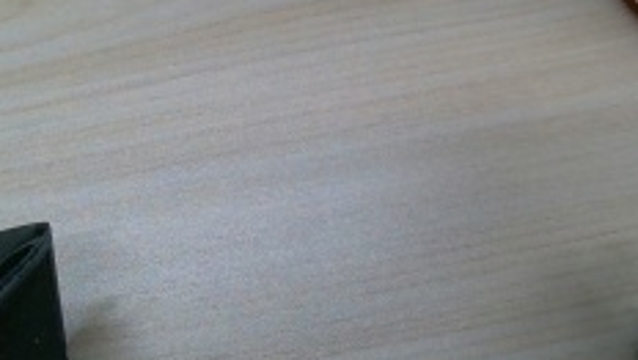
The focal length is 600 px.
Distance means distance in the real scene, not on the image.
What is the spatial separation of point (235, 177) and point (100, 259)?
0.028m

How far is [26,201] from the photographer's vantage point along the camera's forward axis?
0.107m

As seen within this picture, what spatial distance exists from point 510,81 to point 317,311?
0.205 feet

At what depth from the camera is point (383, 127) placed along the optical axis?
117mm

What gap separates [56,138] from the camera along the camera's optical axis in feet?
0.373

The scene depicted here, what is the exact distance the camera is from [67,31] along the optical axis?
0.417 feet

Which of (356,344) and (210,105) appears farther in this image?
(210,105)

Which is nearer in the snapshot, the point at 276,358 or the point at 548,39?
the point at 276,358

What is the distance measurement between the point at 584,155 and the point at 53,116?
10.3 centimetres

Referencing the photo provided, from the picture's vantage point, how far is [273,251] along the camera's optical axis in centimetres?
10.4

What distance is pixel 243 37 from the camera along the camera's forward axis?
12.7cm

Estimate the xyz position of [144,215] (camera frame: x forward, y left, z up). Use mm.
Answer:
(106, 32, -7)

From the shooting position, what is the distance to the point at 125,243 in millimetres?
104

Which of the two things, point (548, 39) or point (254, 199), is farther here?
point (548, 39)

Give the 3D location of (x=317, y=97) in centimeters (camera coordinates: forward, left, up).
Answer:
(12.0, 0.0, 1.6)

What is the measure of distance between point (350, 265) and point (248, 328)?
2.1 centimetres

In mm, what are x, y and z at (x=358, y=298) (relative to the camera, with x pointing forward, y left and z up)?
(100, -7, -20)

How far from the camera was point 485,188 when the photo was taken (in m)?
0.111

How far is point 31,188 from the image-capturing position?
0.356 ft

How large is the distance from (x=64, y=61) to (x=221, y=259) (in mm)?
56

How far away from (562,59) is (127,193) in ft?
0.300
